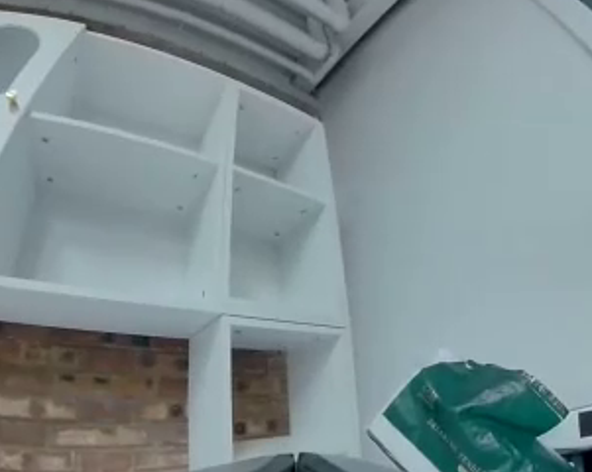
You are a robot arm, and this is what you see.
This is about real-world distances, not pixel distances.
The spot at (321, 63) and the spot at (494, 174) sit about one hundred centimetres from each other.
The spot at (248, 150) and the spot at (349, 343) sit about sixty-nine centimetres from each other.
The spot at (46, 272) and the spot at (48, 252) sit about five centimetres from each other.
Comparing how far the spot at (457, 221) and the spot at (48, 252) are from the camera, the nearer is the spot at (48, 252).
